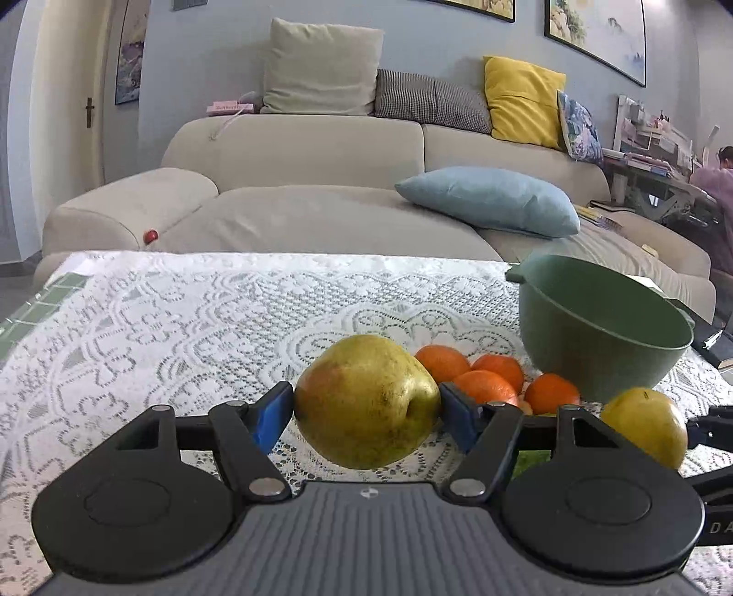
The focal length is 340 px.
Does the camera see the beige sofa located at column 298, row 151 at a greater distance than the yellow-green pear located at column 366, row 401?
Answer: Yes
